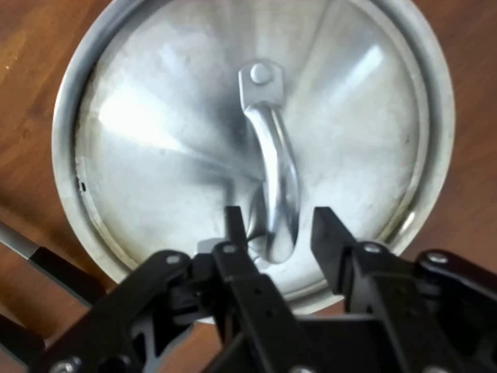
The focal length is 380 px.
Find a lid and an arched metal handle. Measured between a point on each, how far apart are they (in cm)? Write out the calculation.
Lid: at (249, 105), depth ≈ 16.1 cm
Arched metal handle: at (275, 214), depth ≈ 15.7 cm
Offset in the image plane ≈ 4.7 cm
Depth offset = 16.1 − 15.7 = 0.4 cm
Distance = √(offset in the image plane² + depth offset²) = √(4.7² + 0.4²) = 4.7 cm
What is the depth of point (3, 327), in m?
0.31
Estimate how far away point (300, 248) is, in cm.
20.0
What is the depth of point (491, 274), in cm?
11.2
